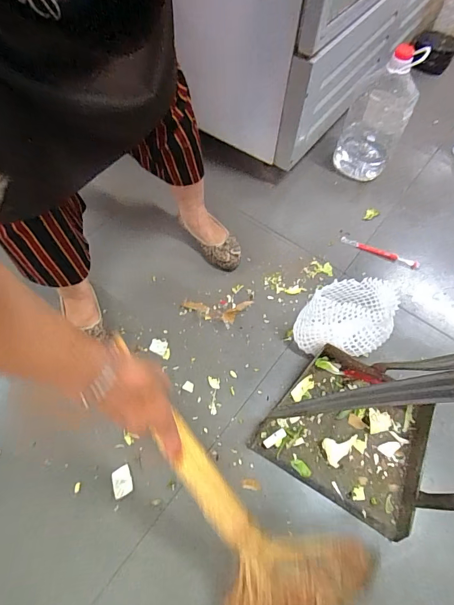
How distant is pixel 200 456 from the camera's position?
1.495 feet

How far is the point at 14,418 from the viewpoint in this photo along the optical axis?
2.402ft

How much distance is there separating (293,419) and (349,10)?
2.955 feet

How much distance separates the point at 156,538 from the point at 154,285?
0.54 metres

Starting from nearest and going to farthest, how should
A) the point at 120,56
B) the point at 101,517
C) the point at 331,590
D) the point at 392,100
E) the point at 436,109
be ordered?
the point at 120,56 < the point at 331,590 < the point at 101,517 < the point at 392,100 < the point at 436,109

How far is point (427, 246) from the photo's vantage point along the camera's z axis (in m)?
0.99

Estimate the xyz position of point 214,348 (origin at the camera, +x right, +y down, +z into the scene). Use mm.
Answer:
(-29, 104, 834)

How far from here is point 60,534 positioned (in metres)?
0.65

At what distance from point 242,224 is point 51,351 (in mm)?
810

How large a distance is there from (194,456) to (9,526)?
453 mm

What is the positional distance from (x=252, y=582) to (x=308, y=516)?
179 mm

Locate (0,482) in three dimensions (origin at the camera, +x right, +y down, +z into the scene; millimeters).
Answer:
(-425, 338, 685)

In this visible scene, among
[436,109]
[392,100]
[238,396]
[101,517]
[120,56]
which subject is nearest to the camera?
[120,56]

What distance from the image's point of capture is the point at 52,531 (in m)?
0.65

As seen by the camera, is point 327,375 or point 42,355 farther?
point 327,375

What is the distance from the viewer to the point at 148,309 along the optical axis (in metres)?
0.88

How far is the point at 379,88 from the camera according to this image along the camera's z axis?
96.2 centimetres

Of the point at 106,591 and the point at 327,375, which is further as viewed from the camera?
the point at 327,375

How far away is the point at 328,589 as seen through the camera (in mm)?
561

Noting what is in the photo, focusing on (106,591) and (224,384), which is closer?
(106,591)

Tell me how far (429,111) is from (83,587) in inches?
68.39

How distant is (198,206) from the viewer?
0.91 metres

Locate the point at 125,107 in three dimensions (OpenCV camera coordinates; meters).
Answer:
(-0.143, -0.275, 0.515)
